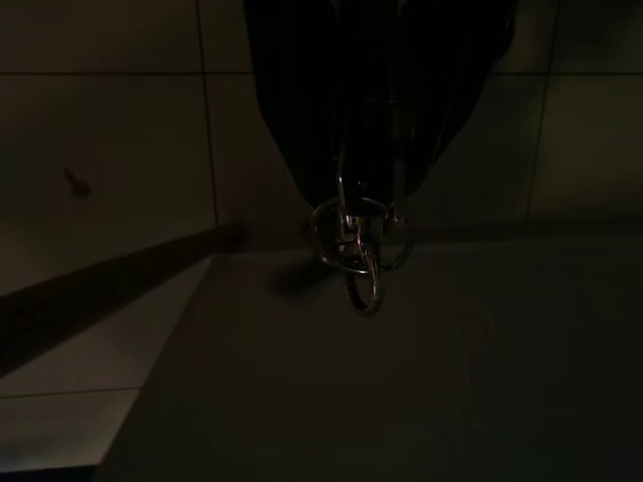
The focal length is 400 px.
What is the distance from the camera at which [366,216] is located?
0.298 ft

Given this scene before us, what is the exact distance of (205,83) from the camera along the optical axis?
64.7cm

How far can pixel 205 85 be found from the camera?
2.124ft

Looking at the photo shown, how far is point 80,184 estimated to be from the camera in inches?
27.12

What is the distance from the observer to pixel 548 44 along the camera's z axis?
654mm

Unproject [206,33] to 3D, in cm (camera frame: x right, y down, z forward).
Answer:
(-18.2, -33.8, 62.5)

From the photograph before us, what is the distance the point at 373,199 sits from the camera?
8.7 cm

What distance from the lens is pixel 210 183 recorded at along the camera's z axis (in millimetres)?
697

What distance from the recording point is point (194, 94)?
0.651 metres

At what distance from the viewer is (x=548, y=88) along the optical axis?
0.681 m
